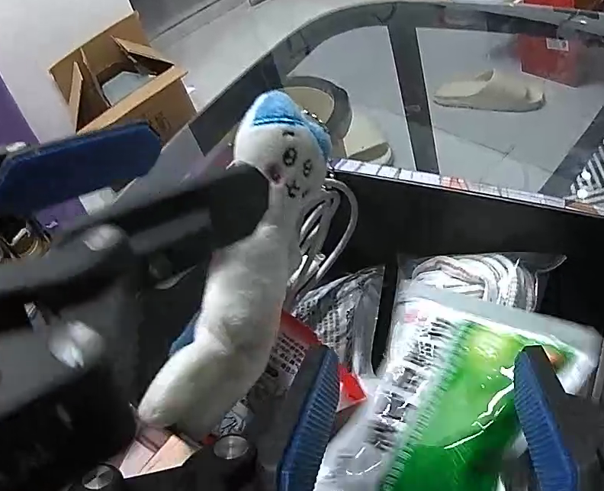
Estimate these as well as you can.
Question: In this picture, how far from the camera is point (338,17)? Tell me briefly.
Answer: Point (338,17) appears at a camera distance of 53.5 centimeters.

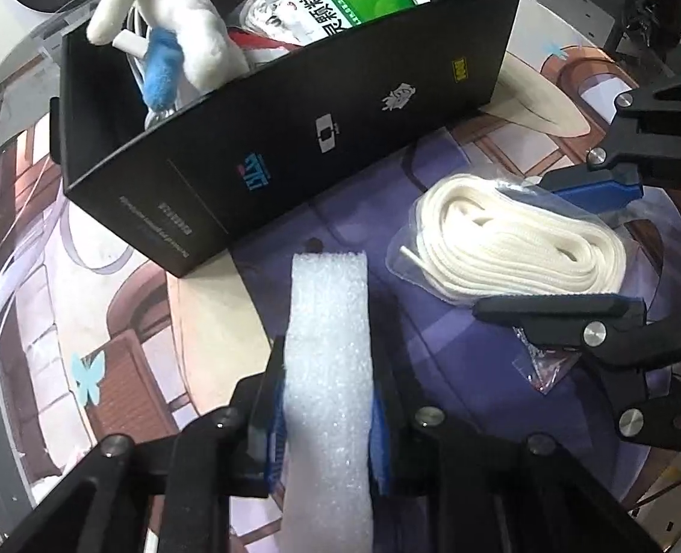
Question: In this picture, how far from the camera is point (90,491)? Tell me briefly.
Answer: Point (90,491) appears at a camera distance of 5.5 centimeters.

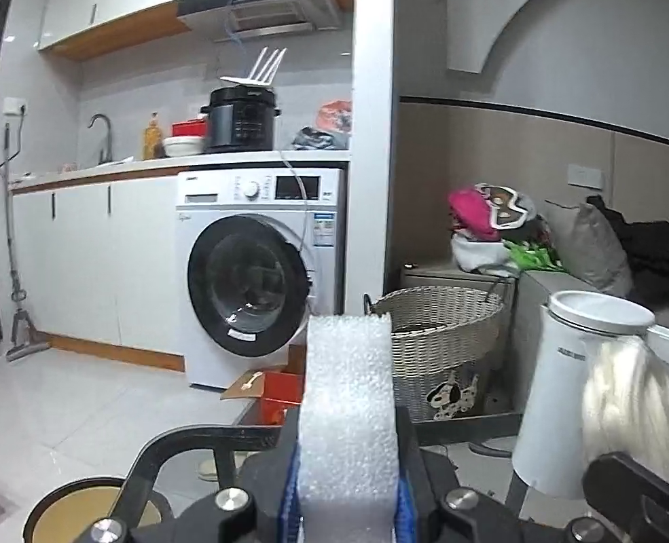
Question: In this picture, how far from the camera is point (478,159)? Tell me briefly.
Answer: Point (478,159) appears at a camera distance of 175.7 centimeters.

